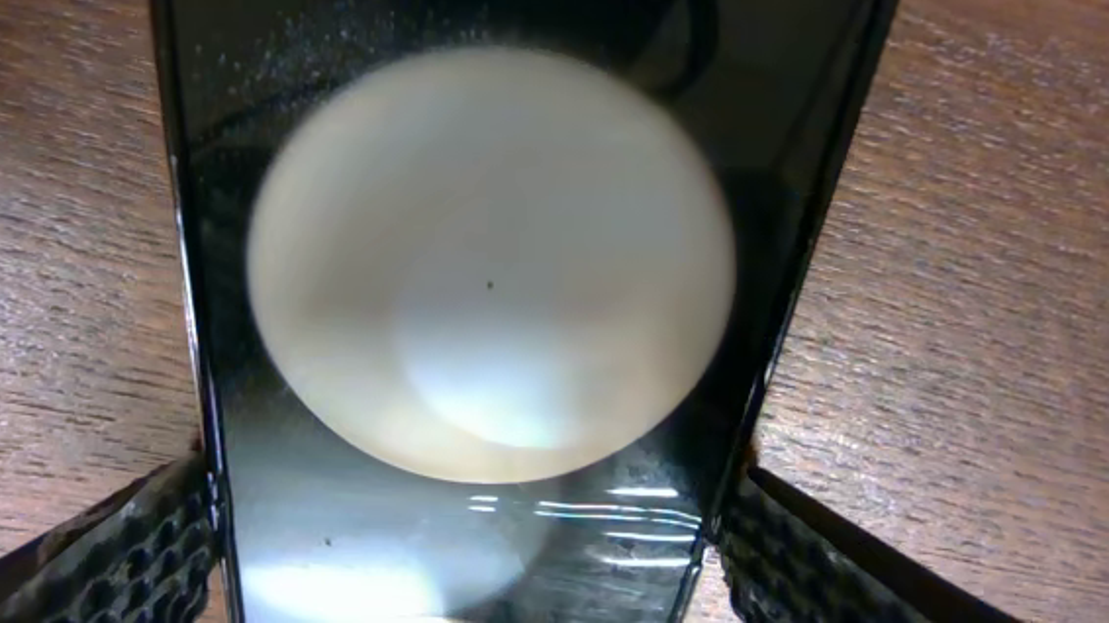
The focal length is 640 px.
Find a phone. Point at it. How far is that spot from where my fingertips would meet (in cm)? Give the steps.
Where the fingertips would meet: pixel (476, 496), depth ≈ 9.5 cm
Phone: pixel (727, 8), depth ≈ 6.4 cm
Forward = object depth − fingertip depth = 6.4 − 9.5 = -3.1 cm
Right of the fingertips ≈ 2.6 cm
Down from the fingertips ≈ -6.0 cm
Total distance = √(forward² + right² + down²) = √((-3.1)² + 2.6² + (-6.0)²) = 7.2 cm
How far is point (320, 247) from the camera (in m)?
0.072
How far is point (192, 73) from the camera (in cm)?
6.8
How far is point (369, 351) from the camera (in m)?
0.077
